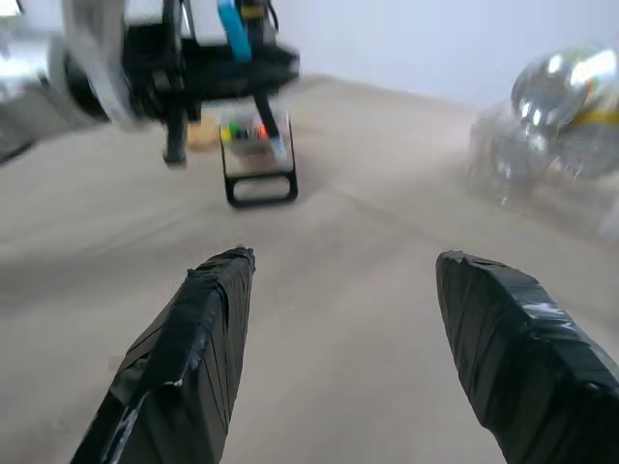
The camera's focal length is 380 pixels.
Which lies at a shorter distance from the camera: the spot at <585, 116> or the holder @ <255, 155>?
the spot at <585, 116>
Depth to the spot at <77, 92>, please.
9.6 inches
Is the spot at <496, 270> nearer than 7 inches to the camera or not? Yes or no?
yes
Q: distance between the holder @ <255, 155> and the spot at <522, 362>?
14.3 inches
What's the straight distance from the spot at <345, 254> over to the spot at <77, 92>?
9.1 inches
